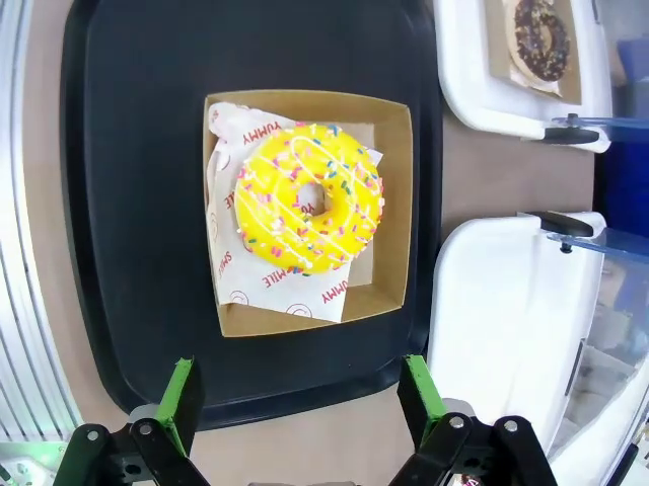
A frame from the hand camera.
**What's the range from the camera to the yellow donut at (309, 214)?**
Roughly 222 millimetres

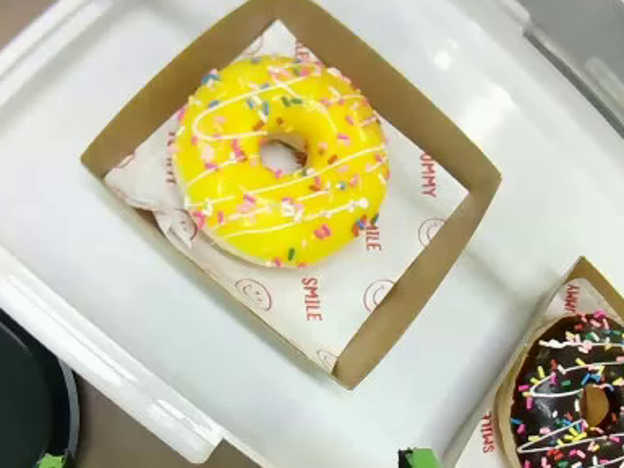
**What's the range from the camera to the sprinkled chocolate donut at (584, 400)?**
Roughly 252 millimetres

